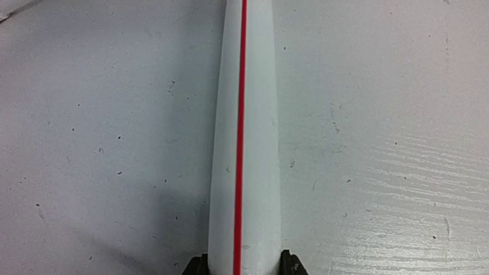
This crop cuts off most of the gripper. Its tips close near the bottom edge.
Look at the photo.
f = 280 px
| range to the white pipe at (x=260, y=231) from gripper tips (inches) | 0.6 |
